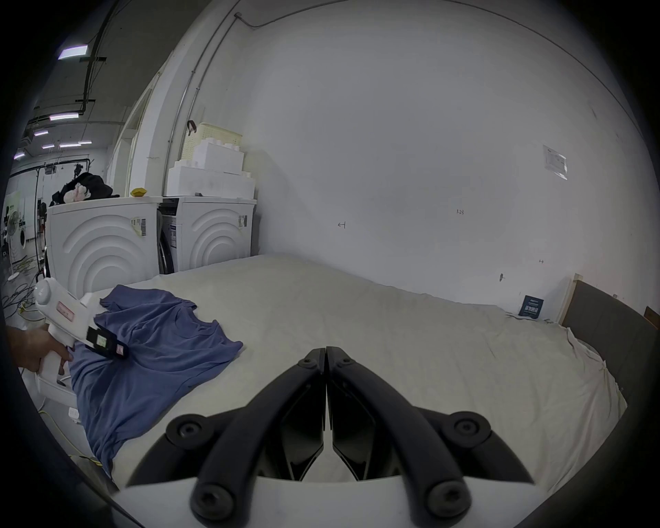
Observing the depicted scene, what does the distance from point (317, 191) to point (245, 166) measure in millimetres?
706

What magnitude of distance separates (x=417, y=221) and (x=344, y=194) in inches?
17.20

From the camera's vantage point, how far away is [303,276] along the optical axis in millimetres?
907

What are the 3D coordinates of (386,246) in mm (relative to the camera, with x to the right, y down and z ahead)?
(310, -99, 1049)

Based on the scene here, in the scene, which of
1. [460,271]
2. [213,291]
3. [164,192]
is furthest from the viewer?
[164,192]

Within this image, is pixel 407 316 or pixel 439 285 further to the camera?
pixel 439 285

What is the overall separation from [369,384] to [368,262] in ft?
3.476

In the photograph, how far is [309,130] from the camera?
1.097 metres

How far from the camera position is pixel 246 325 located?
0.470 metres

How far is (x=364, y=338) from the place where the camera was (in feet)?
1.649

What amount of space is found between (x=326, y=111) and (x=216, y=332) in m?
1.349

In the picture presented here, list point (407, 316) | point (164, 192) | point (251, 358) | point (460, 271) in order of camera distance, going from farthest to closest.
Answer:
1. point (164, 192)
2. point (460, 271)
3. point (407, 316)
4. point (251, 358)

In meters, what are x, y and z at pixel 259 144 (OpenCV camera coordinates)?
(-0.544, -0.919, 1.260)

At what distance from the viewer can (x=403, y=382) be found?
350mm

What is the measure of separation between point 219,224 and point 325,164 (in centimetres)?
72.2

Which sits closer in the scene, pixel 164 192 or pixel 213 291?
pixel 213 291

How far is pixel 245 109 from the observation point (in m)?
1.262

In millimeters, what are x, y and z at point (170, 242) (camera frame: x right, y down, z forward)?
(-806, -113, 768)

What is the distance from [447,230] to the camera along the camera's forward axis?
90.4cm

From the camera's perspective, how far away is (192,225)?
814mm

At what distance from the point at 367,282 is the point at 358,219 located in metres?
0.363

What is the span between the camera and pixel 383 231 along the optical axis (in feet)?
3.416
